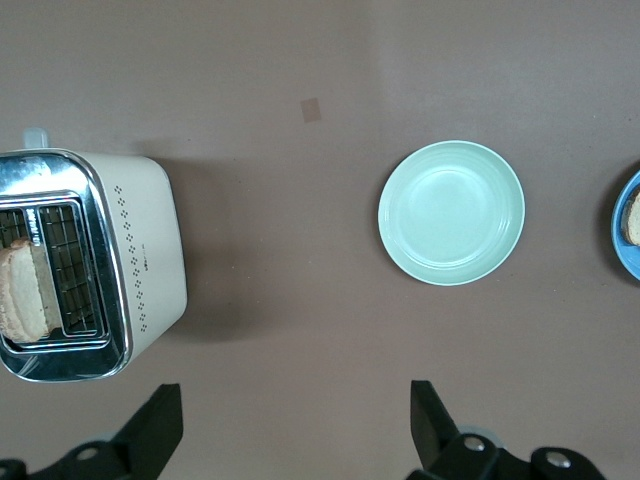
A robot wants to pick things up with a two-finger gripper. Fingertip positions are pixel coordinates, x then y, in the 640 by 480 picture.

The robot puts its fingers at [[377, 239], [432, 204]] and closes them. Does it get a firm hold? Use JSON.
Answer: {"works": true}

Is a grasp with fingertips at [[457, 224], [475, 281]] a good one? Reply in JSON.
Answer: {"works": true}

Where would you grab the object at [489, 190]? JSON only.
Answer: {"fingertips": [[380, 244], [438, 215]]}

